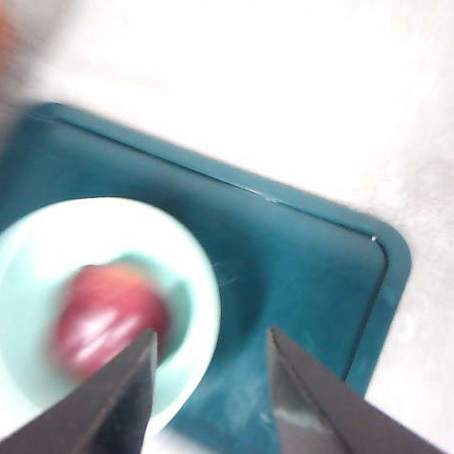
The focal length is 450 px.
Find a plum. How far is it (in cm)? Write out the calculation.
Position in the image: (114, 302)
Opposite edges: (51, 331), (161, 299)
Size in pixels = √((161 − 51)² + (331 − 299)²) = 115 px
Physical size ≈ 6.0 cm
Distance from the camera = focal length × physical size / size in pixels = 450 × 6.0 / 115 = 23.5 cm
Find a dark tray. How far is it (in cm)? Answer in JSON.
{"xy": [305, 265], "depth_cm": 25.8}
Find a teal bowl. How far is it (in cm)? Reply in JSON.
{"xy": [15, 287], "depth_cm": 23.9}
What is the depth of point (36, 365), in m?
0.240
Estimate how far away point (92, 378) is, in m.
0.094
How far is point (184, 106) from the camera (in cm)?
29.0
